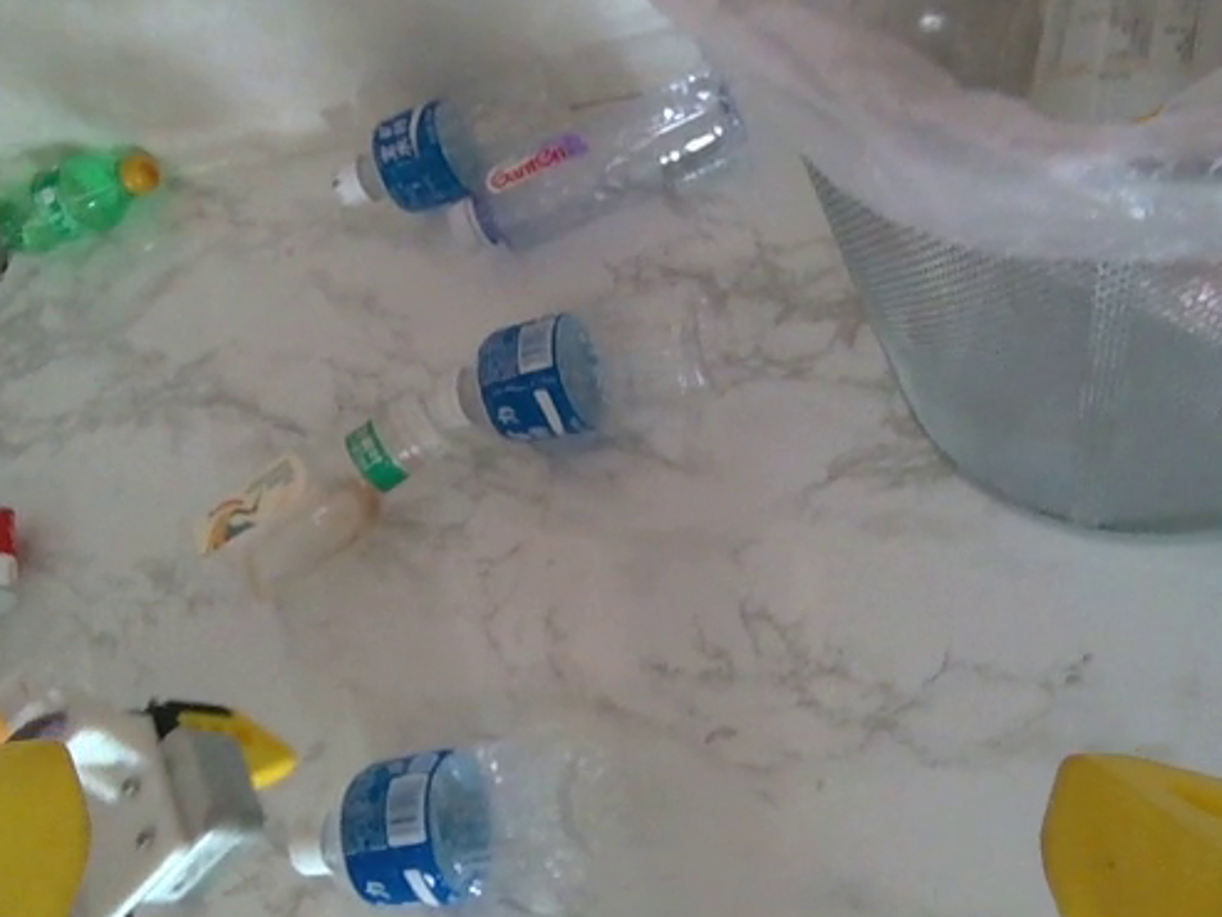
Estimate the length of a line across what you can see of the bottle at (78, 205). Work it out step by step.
Physical size ≈ 6.0 cm
Opposite edges: (56, 164), (94, 233)
Apparent size = √((94 − 56)² + (233 − 164)²) = 79 px
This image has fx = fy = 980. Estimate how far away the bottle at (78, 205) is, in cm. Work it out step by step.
Distance from the camera = focal length × physical size ÷ apparent size = 980 × 6.0 ÷ 79 = 74.4 cm
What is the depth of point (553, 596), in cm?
50.8
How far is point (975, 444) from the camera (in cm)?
39.4
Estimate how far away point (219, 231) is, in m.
0.755
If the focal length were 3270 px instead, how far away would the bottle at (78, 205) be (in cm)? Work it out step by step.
Distance from the camera = focal length × physical size ÷ apparent size = 3270 × 6.0 ÷ 79 = 248.4 cm
